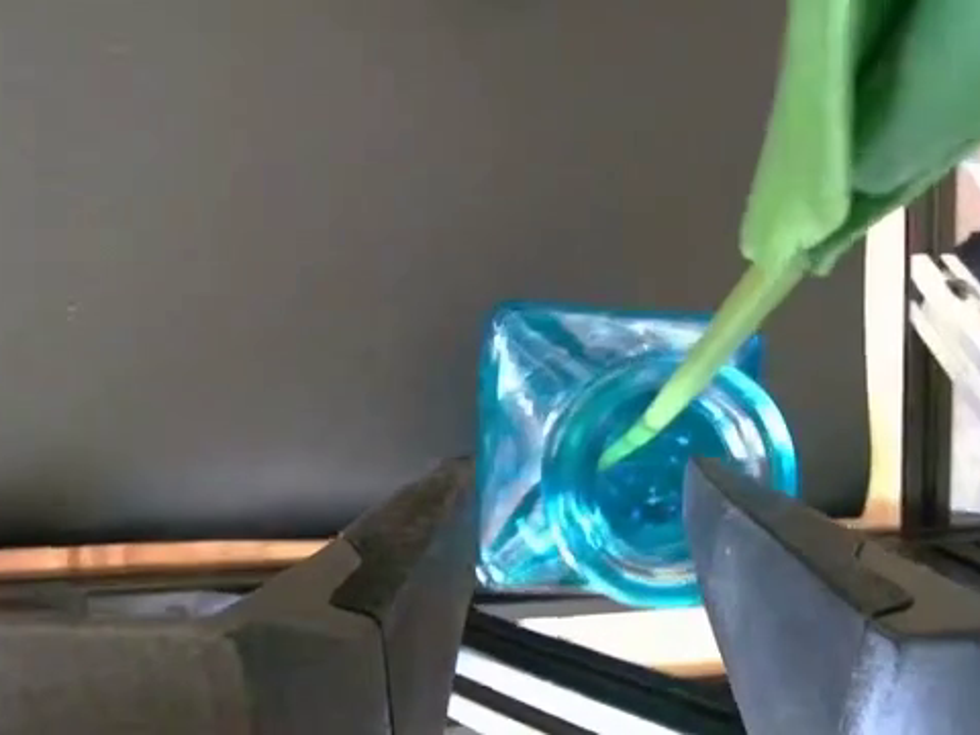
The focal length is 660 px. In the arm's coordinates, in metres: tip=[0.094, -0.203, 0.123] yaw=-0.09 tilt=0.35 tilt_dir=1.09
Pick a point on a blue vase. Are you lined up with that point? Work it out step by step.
Blue vase: at (580, 527)
Going straight down, the gripper lands at: (574, 475)
Error right in the image ≈ 0.001 m
Error up in the image ≈ -0.010 m
Image right, in the arm's axes = (cos(yaw), sin(yaw)) = (cos(-0.09), sin(-0.09)) = (0.996, -0.090)
Image up, in the arm's axes = (-sin(yaw), cos(yaw)) = (0.090, 0.996)
Move = error right * image right + error up * image up = 0.001 * (0.996, -0.090) + (-0.010) * (0.090, 0.996) = (0.000, -0.010) m
Target = tip + move = (0.094, -0.203) + (0.000, -0.010) = (0.094, -0.213) m
Distance to move = sqrt(0.000^2 + (-0.010)^2) = 0.010 m
Lined up (within 0.02 m)? 0.010 < 0.02, so yes
